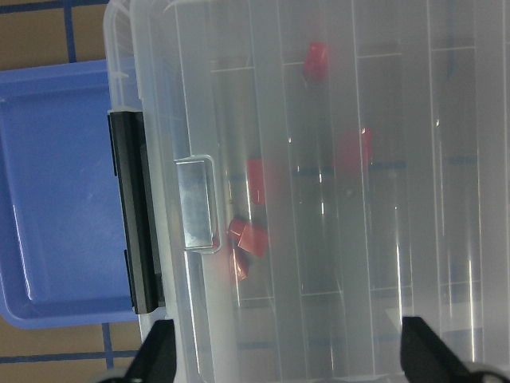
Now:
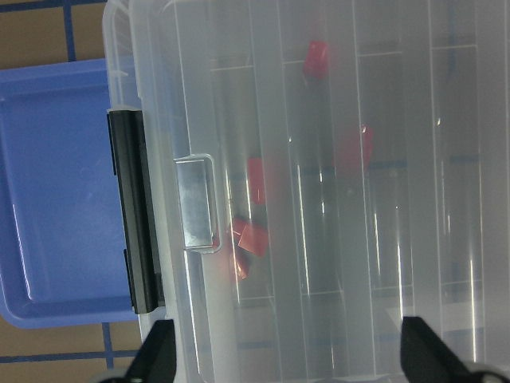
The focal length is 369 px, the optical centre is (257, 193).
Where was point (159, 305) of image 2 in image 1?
[160, 305]
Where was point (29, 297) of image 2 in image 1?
[29, 297]
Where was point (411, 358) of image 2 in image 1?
on the gripper
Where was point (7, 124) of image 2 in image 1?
[8, 124]
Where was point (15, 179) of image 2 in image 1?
[15, 179]
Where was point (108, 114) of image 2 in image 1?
[109, 115]
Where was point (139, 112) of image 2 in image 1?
[140, 113]
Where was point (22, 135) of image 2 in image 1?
[23, 136]
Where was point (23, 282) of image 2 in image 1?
[23, 283]
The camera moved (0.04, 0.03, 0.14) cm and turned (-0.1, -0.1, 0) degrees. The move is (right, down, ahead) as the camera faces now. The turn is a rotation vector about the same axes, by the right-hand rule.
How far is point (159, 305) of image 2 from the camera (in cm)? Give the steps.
Match in image 1: (160, 305)
Lens distortion: small
With the camera's turn undone = (160, 305) rotated by (0.1, 0.1, 0) degrees = (161, 304)
Shift in x = 161 - 159 = 2 px, too small to triangulate
Depth by eye ≈ 32.0 cm
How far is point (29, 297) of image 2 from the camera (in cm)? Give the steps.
Match in image 1: (29, 297)
Lens distortion: small
With the camera's turn undone = (29, 297) rotated by (0.1, 0.1, 0) degrees = (30, 296)
Shift in x = 30 - 29 = 1 px, too small to triangulate
Depth by eye ≈ 50.3 cm
